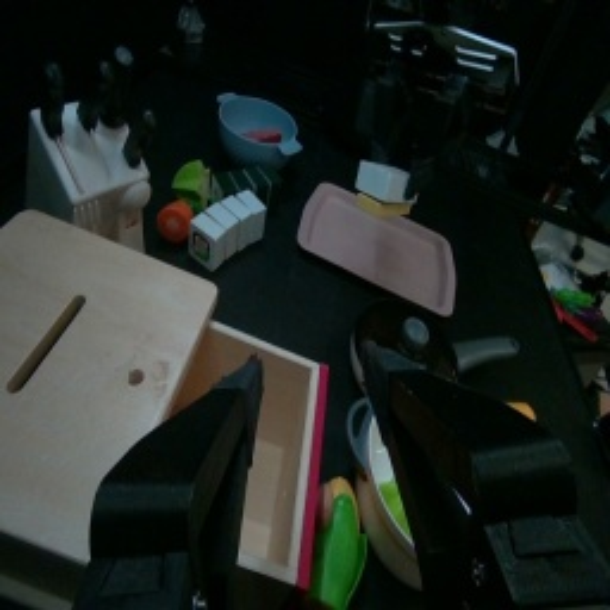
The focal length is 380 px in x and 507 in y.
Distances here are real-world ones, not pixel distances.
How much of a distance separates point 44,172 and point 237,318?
179mm

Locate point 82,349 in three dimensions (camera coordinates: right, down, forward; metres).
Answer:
(-0.120, 0.017, 0.198)

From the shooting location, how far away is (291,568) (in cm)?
19.0

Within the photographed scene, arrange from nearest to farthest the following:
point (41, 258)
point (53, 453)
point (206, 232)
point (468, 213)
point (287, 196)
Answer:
point (53, 453)
point (41, 258)
point (206, 232)
point (287, 196)
point (468, 213)

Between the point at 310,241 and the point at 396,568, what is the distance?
0.921ft

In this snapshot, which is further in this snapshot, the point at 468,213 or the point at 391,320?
the point at 468,213

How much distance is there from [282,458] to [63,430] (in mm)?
158

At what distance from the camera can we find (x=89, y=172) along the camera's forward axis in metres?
0.279

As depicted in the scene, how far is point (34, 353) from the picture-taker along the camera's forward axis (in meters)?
0.192

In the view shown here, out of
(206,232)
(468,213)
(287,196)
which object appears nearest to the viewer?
(206,232)

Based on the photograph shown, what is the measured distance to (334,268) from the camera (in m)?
0.441

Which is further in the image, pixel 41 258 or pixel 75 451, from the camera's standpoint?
pixel 41 258

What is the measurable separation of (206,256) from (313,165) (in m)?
0.234

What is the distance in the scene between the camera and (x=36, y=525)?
0.496ft

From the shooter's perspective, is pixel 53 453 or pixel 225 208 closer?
pixel 53 453

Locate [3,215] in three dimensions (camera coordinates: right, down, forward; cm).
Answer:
(-31.7, -7.3, 38.8)

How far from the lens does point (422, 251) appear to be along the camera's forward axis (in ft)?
1.658

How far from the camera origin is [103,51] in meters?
0.534

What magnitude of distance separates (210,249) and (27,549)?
255 millimetres

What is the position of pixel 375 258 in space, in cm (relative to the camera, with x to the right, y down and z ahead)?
(8.6, -4.6, 46.7)

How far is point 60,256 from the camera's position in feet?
0.751

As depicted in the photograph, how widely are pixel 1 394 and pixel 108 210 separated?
0.496ft

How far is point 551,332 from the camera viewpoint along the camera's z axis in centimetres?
48.9
